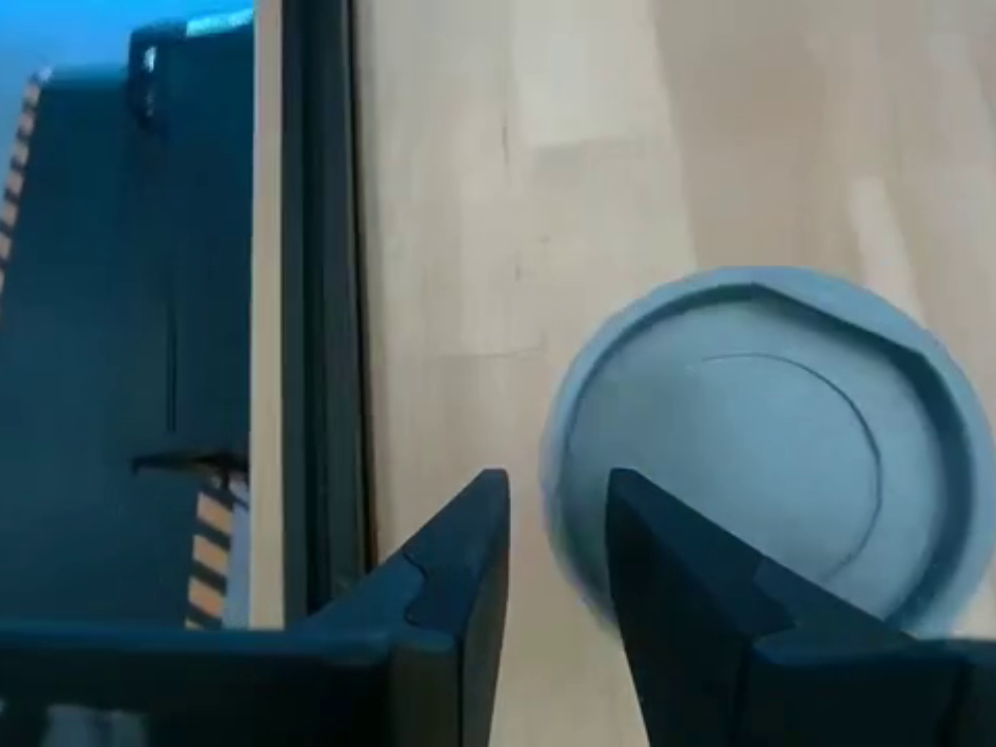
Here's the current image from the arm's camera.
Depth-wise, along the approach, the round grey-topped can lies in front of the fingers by 0.016 m.
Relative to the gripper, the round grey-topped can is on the right.
